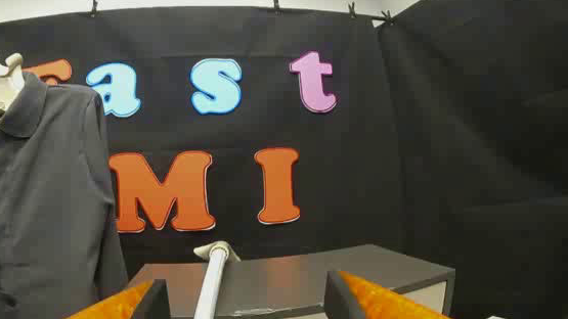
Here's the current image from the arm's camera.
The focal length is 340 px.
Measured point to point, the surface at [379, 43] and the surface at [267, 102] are 0.77 m apart.
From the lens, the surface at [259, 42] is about 1.43 m away.
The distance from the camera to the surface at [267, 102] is 1.38 m.
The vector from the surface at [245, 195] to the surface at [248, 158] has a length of 0.17 m.
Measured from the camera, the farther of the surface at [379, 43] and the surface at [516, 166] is the surface at [379, 43].
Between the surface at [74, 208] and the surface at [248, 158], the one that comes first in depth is the surface at [74, 208].
